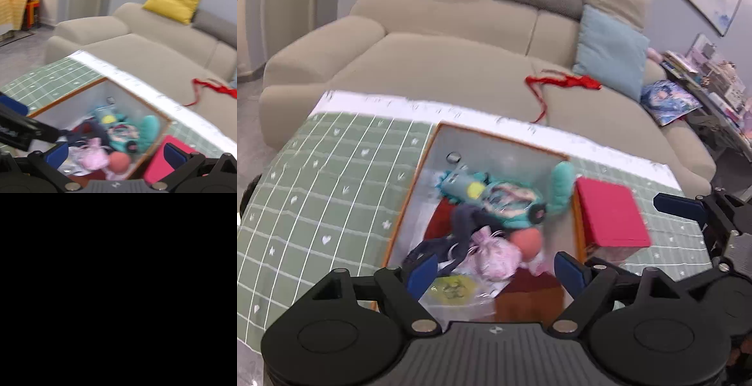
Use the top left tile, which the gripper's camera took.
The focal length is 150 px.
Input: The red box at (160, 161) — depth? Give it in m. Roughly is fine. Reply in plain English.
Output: From where the picture was taken, the red box at (160, 161) is about 0.24 m away.
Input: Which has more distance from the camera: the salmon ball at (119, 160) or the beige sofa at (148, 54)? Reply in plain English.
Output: Of the beige sofa at (148, 54) and the salmon ball at (119, 160), the one with the larger depth is the beige sofa.
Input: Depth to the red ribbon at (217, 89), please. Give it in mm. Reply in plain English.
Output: Looking through the camera, the red ribbon at (217, 89) is about 687 mm away.
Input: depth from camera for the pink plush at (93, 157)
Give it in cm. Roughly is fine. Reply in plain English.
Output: The pink plush at (93, 157) is at a depth of 28 cm.
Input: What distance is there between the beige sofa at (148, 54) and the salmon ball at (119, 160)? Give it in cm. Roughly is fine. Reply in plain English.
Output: From the beige sofa at (148, 54) to the salmon ball at (119, 160) it is 72 cm.
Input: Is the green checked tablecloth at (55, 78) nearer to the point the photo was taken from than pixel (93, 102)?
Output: No
